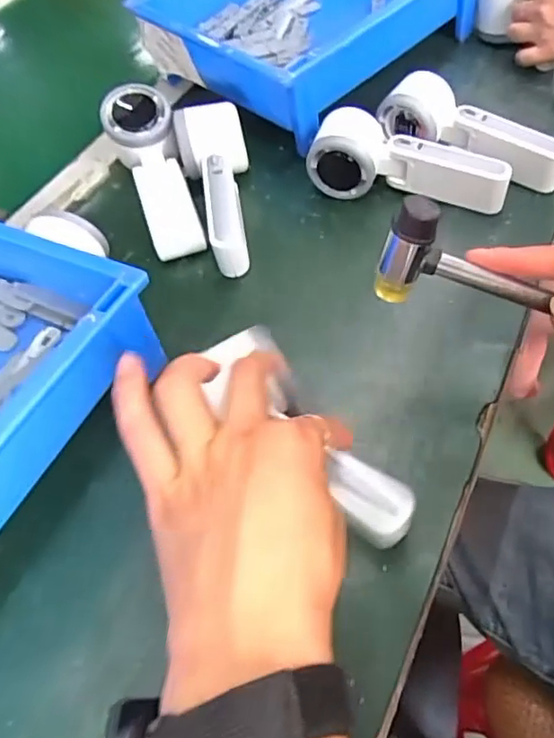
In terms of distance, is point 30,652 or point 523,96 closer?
point 30,652

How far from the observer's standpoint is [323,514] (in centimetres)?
23.7

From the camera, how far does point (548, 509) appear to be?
1.622 feet

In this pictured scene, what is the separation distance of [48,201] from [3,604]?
1.172ft

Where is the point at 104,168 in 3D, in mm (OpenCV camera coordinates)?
(-152, -189, 572)

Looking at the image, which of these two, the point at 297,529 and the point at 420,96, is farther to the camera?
the point at 420,96

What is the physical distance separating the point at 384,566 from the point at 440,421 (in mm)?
103

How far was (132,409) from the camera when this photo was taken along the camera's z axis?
0.273 meters

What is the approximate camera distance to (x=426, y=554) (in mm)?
326

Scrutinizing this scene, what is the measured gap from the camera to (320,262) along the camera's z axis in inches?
18.29

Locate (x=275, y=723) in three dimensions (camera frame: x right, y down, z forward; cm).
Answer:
(0.2, 10.5, 17.2)

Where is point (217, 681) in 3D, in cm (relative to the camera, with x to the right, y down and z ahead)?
(-1.6, 9.9, 18.7)

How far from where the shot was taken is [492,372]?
37.7 cm

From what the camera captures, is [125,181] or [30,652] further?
[125,181]

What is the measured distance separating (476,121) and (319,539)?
0.394 m

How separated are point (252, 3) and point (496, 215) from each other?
0.364m

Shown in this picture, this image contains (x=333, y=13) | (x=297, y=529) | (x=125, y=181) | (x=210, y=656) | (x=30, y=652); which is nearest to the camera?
(x=210, y=656)

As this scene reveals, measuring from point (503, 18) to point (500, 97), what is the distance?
93 mm

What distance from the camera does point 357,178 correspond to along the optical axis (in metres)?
0.477

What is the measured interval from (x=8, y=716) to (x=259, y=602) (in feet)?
0.658

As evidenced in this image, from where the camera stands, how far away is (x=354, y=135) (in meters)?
0.488

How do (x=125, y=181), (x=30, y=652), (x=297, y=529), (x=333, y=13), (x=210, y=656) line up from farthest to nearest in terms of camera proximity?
1. (x=333, y=13)
2. (x=125, y=181)
3. (x=30, y=652)
4. (x=297, y=529)
5. (x=210, y=656)

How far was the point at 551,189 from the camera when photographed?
454mm
